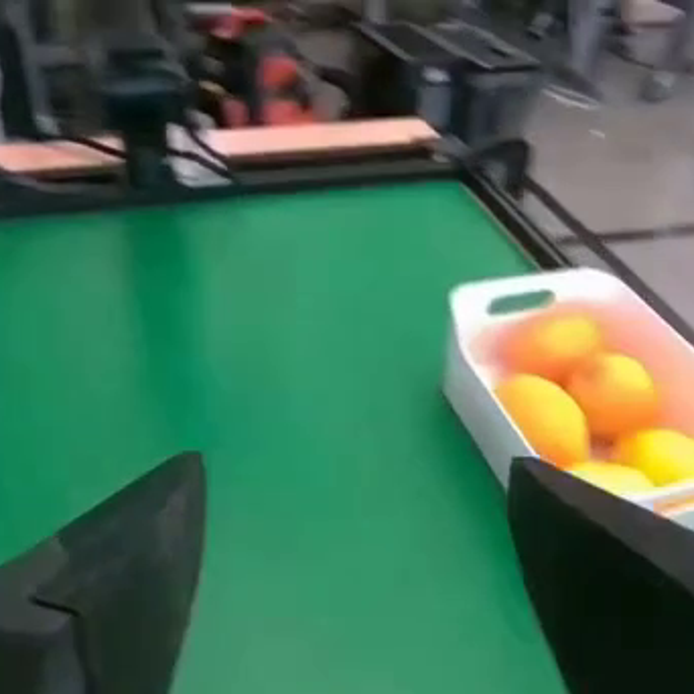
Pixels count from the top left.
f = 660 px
Where is the orange fruit at x=542, y=408 left-right relative to the gripper fingers, and how far? Round it. Spell it out. right by fourteen centimetres
How much reach is still needed along the approach axis to get level with the orange fruit at x=542, y=408? Round it. Spell it out. twenty-nine centimetres
